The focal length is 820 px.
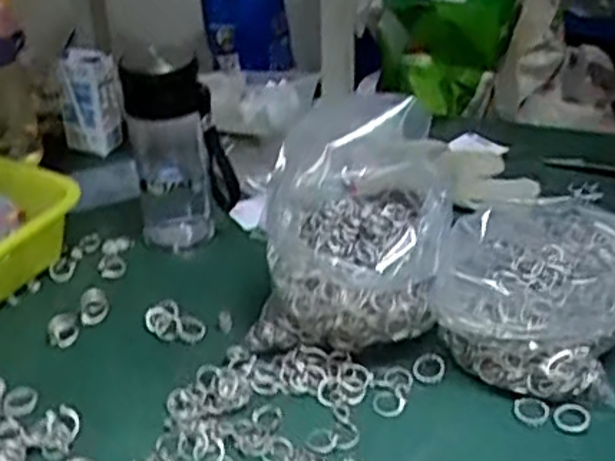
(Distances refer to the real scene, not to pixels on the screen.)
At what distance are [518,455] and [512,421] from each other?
2.4cm

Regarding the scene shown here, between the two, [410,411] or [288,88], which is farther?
[288,88]

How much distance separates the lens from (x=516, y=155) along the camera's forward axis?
0.904 m

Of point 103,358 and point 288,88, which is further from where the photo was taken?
point 288,88

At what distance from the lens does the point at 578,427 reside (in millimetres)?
566

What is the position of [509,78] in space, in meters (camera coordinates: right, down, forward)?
(0.433, -0.327, 1.748)

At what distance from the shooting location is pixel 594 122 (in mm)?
2082

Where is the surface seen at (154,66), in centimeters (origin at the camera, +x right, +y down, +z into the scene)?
(-13.1, -14.0, 69.4)

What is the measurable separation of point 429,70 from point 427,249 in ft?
4.366

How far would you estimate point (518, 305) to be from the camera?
0.578m

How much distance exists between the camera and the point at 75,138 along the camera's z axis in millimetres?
935

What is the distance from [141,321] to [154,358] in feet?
0.131

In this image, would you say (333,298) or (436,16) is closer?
(333,298)

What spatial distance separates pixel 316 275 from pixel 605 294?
0.697 ft

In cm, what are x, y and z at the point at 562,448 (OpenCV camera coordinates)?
(17.5, 15.0, 56.0)

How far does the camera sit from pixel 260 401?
0.595 m

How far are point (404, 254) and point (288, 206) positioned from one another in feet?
0.318

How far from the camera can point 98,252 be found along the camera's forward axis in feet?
2.545

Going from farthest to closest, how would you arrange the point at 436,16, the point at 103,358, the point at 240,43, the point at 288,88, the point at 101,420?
the point at 240,43, the point at 436,16, the point at 288,88, the point at 103,358, the point at 101,420

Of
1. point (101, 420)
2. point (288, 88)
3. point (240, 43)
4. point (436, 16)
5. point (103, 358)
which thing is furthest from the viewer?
point (240, 43)

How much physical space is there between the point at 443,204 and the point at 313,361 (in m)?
0.159

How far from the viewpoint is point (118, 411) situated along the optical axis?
592 millimetres

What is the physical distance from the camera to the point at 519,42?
162.2 cm
